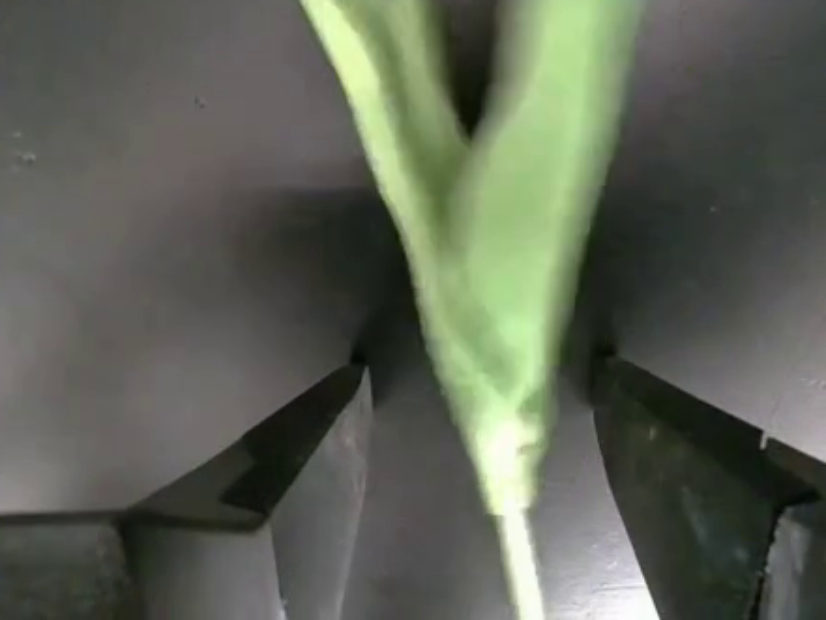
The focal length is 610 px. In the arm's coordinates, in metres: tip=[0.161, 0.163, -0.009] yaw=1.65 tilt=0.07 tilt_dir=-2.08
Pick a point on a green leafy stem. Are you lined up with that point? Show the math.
Green leafy stem: pixel (482, 263)
Spot straight below the gripper: (498, 386)
Offset right in the image ≈ -0.004 m
Offset up in the image ≈ 0.025 m
Image right, in the arm's axes = (cos(yaw), sin(yaw)) = (cos(1.65), sin(1.65)) = (-0.079, 0.997)
Image up, in the arm's axes = (-sin(yaw), cos(yaw)) = (-0.997, -0.079)
Move = offset right * image right + offset up * image up = -0.004 * (-0.079, 0.997) + 0.025 * (-0.997, -0.079) = (-0.025, -0.006) m
Goal = tip + move = (0.161, 0.163) + (-0.025, -0.006) = (0.136, 0.157) m
Length of the move = sqrt((-0.025)^2 + (-0.006)^2) = 0.026 m
Lined up (within 0.02 m)? 0.026 >= 0.02, so no
